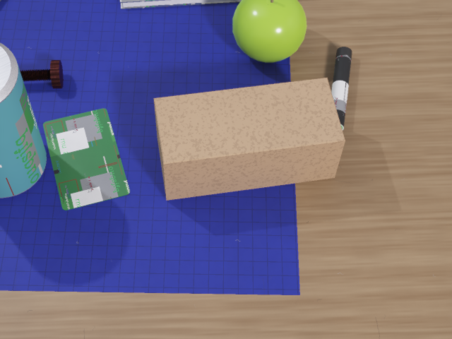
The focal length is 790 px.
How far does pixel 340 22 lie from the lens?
722 mm

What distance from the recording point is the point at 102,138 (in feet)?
2.134

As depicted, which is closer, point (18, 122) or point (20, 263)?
point (18, 122)

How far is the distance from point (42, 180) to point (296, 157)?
20.3 centimetres

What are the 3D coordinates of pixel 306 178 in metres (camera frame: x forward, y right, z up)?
(0.630, 0.064, -0.007)

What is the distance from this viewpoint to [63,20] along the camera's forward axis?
714 mm

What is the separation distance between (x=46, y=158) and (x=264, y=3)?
218 millimetres

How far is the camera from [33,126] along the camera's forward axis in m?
0.586

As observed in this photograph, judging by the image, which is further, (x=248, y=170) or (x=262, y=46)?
(x=262, y=46)

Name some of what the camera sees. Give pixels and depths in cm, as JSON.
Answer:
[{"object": "bolt", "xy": [46, 74], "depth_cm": 66.4}, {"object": "marker", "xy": [341, 81], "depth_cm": 67.1}]

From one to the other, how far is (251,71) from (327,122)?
0.120 metres

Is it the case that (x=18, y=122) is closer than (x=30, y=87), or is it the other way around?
(x=18, y=122)

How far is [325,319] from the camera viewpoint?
0.578 meters

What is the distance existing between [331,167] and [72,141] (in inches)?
8.32

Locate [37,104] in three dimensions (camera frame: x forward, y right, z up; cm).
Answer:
(66.7, -15.9, 5.4)

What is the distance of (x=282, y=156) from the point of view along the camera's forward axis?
59.4 cm

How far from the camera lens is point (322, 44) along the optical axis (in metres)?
0.708

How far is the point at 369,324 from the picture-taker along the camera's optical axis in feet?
1.892
